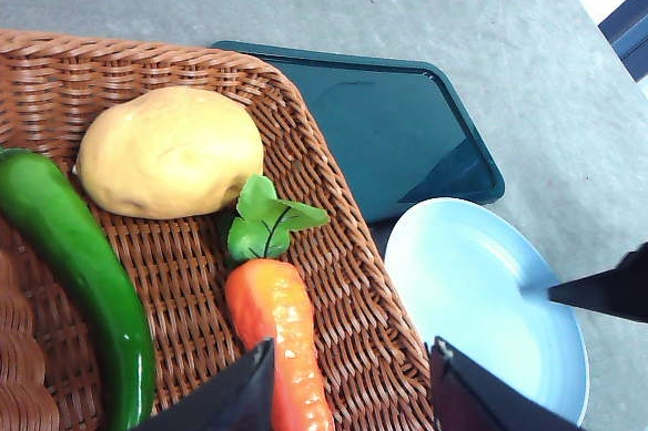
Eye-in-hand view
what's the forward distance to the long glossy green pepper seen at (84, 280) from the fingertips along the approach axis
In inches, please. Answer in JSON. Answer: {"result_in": 3.4}
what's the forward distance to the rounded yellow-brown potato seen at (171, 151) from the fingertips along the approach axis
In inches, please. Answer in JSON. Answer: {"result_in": 5.0}
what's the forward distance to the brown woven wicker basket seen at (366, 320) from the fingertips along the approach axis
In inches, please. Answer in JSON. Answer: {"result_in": 5.1}
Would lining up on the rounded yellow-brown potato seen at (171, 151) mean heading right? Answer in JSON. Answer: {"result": false}
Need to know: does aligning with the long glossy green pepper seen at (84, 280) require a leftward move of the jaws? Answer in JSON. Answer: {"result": true}
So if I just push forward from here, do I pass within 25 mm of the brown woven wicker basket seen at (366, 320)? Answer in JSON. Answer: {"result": false}
